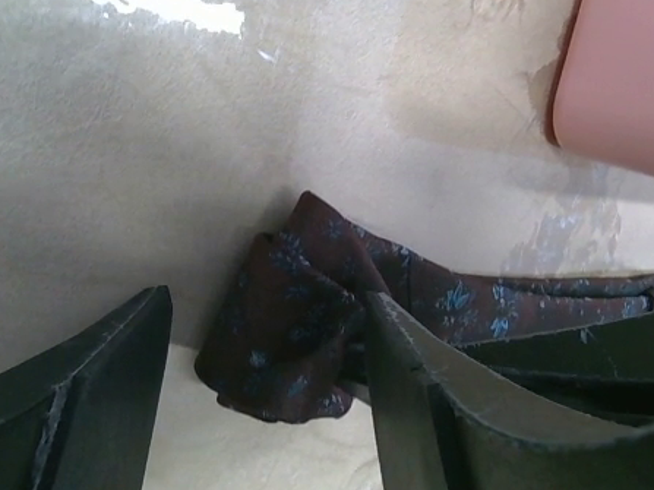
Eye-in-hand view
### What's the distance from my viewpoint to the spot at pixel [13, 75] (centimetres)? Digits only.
11.0

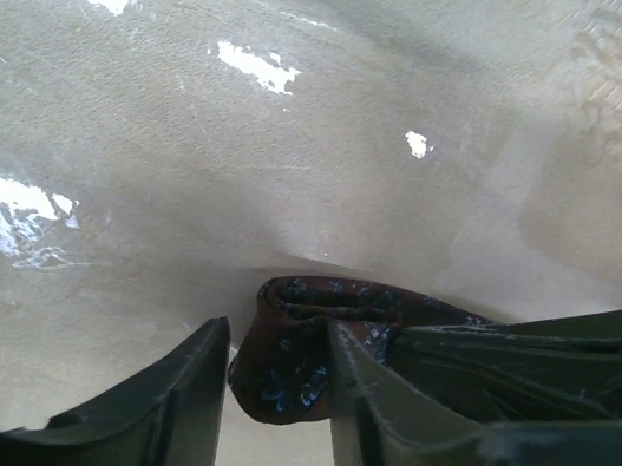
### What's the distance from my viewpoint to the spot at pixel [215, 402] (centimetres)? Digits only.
12.2

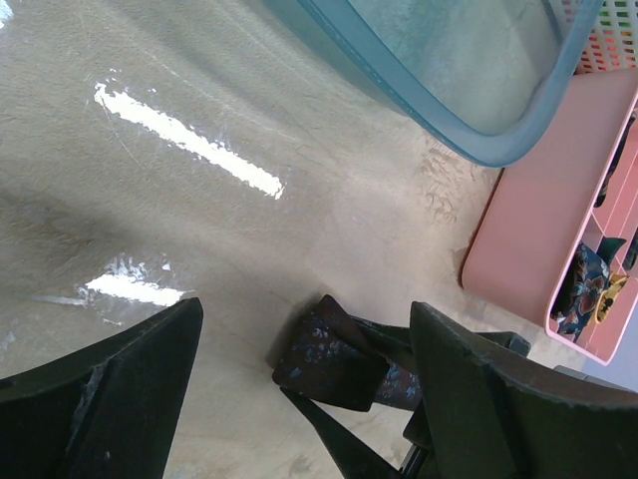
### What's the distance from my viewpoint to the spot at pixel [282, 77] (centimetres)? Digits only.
19.6

